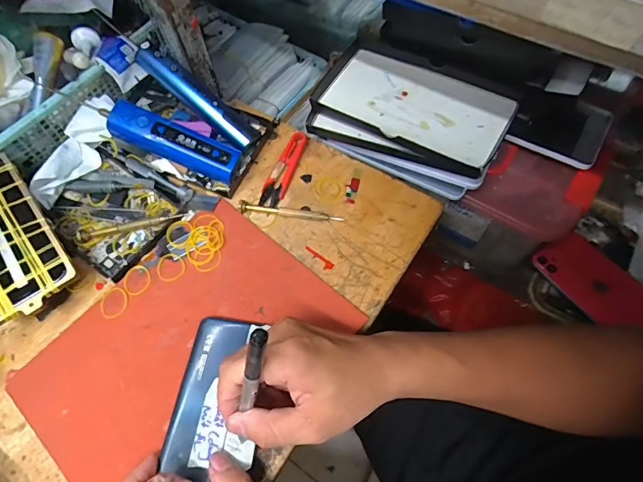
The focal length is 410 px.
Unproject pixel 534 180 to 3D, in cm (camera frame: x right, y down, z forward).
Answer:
(24.2, -6.9, 46.5)

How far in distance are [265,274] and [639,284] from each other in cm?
41.7

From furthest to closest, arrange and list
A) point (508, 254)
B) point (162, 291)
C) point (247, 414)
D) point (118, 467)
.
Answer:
1. point (508, 254)
2. point (162, 291)
3. point (118, 467)
4. point (247, 414)

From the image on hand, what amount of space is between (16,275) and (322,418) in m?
0.293

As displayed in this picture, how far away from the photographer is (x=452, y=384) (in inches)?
12.26

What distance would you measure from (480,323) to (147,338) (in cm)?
63.6

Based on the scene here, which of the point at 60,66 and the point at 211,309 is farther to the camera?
the point at 60,66

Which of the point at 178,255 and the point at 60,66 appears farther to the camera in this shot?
the point at 60,66

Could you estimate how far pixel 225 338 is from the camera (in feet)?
1.169

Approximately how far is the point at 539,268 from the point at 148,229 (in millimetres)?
443

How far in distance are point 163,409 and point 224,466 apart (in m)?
0.078

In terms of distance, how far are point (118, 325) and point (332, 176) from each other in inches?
10.05

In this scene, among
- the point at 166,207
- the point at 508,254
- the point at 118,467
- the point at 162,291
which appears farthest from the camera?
the point at 508,254

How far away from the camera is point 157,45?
0.452 metres

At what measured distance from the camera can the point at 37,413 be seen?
346 millimetres

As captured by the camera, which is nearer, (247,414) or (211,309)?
(247,414)

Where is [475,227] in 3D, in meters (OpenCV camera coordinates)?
(0.188, -0.016, 0.501)

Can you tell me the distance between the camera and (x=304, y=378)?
0.271m

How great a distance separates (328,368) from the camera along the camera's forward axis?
27.7 cm

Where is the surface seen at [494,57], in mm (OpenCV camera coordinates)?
(174, -186, 413)

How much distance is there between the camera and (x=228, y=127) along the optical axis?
432mm

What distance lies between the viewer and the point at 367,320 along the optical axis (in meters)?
0.368

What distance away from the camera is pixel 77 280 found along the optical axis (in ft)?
1.325
